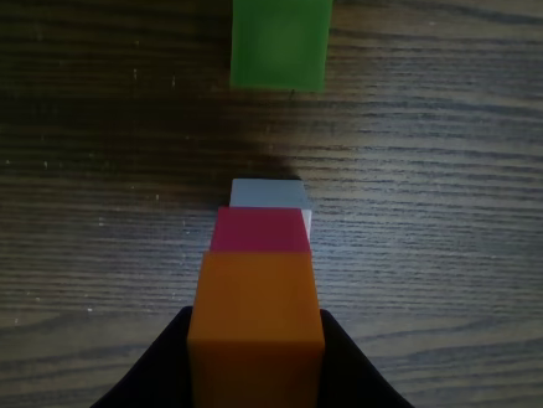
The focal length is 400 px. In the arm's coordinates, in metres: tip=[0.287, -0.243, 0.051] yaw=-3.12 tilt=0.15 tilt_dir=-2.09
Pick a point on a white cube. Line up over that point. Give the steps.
White cube: at (268, 194)
Spot straight below the gripper: (250, 334)
Gap right in the picture ≈ 0.007 m
Gap up in the picture ≈ 0.017 m
Picture right, in the arm's axes = (cos(yaw), sin(yaw)) = (cos(-3.12), sin(-3.12)) = (-1.000, -0.022)
Picture up, in the arm's axes = (-sin(yaw), cos(yaw)) = (0.022, -1.000)
Move = gap right × picture right + gap up × picture up = 0.007 × (-1.000, -0.022) + 0.017 × (0.022, -1.000) = (-0.007, -0.017) m
New position = tip + move = (0.287, -0.243) + (-0.007, -0.017) = (0.280, -0.260) m
Distance to move = √((-0.007)² + (-0.017)²) = 0.018 m
Lined up before the move (within 0.02 m)? 0.018 < 0.02, so yes
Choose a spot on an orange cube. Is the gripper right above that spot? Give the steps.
Orange cube: at (257, 315)
Spot straight below the gripper: (250, 334)
Gap right in the picture ≈ 0.001 m
Gap up in the picture ≈ 0.014 m
Picture right, in the arm's axes = (cos(yaw), sin(yaw)) = (cos(-3.12), sin(-3.12)) = (-1.000, -0.022)
Picture up, in the arm's axes = (-sin(yaw), cos(yaw)) = (0.022, -1.000)
Move = gap right × picture right + gap up × picture up = 0.001 × (-1.000, -0.022) + 0.014 × (0.022, -1.000) = (-0.001, -0.014) m
New position = tip + move = (0.287, -0.243) + (-0.001, -0.014) = (0.286, -0.257) m
Distance to move = √((-0.001)² + (-0.014)²) = 0.014 m
Lined up (within 0.02 m)? 0.014 < 0.02, so yes
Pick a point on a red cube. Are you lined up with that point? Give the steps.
Red cube: at (260, 230)
Spot straight below the gripper: (250, 334)
Gap right in the picture ≈ 0.003 m
Gap up in the picture ≈ 0.019 m
Picture right, in the arm's axes = (cos(yaw), sin(yaw)) = (cos(-3.12), sin(-3.12)) = (-1.000, -0.022)
Picture up, in the arm's axes = (-sin(yaw), cos(yaw)) = (0.022, -1.000)
Move = gap right × picture right + gap up × picture up = 0.003 × (-1.000, -0.022) + 0.019 × (0.022, -1.000) = (-0.003, -0.019) m
New position = tip + move = (0.287, -0.243) + (-0.003, -0.019) = (0.284, -0.262) m
Distance to move = √((-0.003)² + (-0.019)²) = 0.019 m
Lined up (within 0.02 m)? 0.019 < 0.02, so yes
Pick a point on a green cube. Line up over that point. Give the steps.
Green cube: at (283, 37)
Spot straight below the gripper: (250, 334)
Gap right in the picture ≈ 0.010 m
Gap up in the picture ≈ 0.068 m
Picture right, in the arm's axes = (cos(yaw), sin(yaw)) = (cos(-3.12), sin(-3.12)) = (-1.000, -0.022)
Picture up, in the arm's axes = (-sin(yaw), cos(yaw)) = (0.022, -1.000)
Move = gap right × picture right + gap up × picture up = 0.010 × (-1.000, -0.022) + 0.068 × (0.022, -1.000) = (-0.009, -0.068) m
New position = tip + move = (0.287, -0.243) + (-0.009, -0.068) = (0.278, -0.311) m
Distance to move = √((-0.009)² + (-0.068)²) = 0.069 m
Lined up before the move (within 0.02 m)? 0.069 ≥ 0.02, so no
